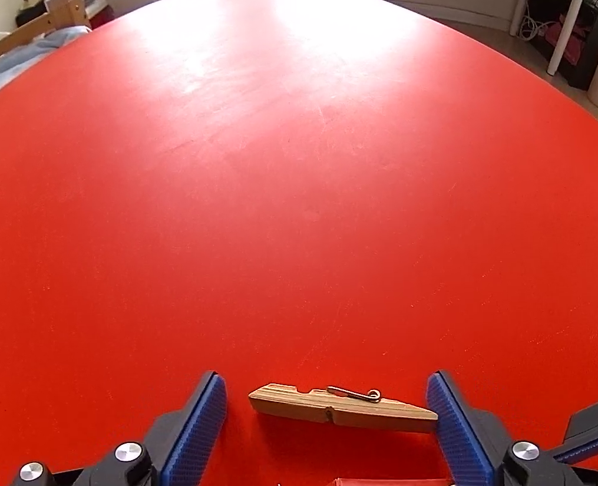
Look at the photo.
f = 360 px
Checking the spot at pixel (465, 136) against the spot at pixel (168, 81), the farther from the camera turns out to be the spot at pixel (168, 81).
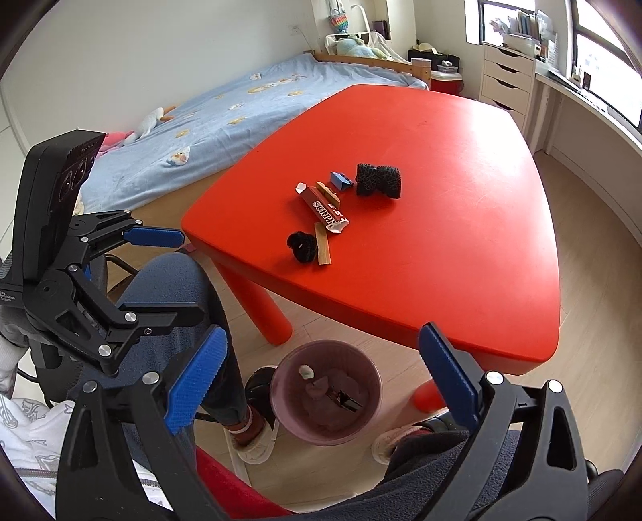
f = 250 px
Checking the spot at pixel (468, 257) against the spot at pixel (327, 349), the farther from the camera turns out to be the spot at pixel (327, 349).
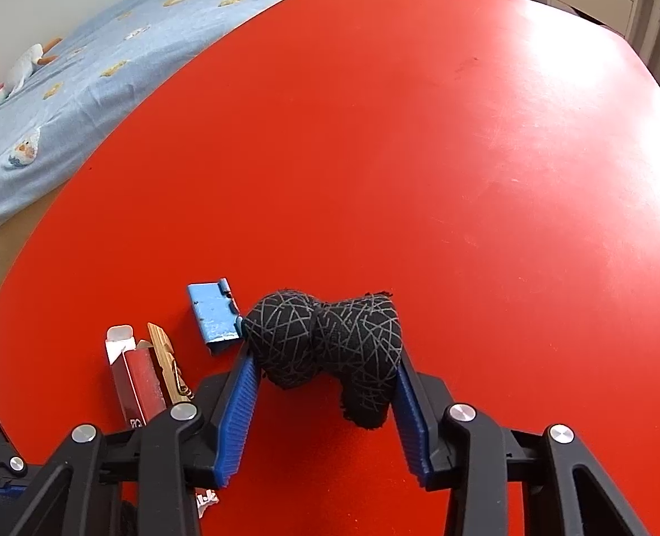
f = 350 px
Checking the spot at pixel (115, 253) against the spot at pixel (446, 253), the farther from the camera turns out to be the spot at pixel (115, 253).
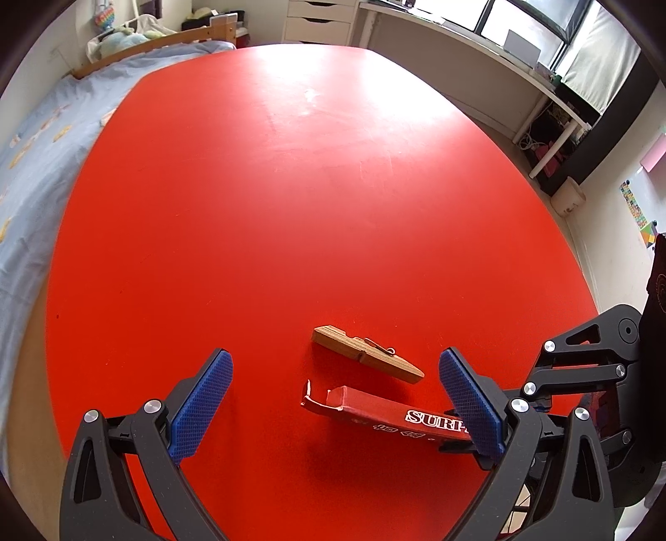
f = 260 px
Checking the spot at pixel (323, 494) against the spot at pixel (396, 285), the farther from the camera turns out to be the spot at pixel (396, 285).
